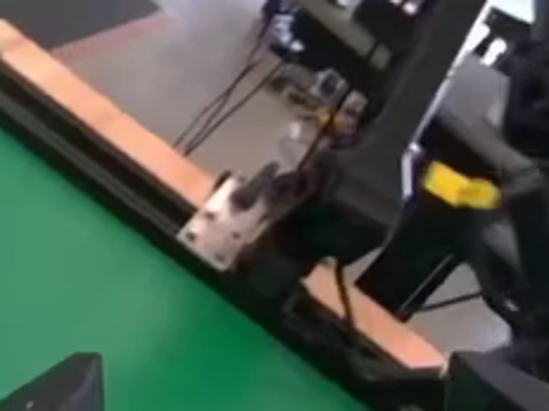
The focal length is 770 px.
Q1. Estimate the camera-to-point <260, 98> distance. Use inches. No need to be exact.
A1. ~147 in

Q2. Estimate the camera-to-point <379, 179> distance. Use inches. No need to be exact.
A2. ~24 in

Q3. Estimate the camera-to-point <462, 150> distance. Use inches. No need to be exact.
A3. ~38 in

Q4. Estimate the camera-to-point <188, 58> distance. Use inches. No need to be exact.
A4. ~142 in

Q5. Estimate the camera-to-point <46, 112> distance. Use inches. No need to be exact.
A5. ~27 in

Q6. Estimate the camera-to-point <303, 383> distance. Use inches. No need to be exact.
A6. ~25 in

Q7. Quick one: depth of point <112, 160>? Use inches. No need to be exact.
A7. ~27 in

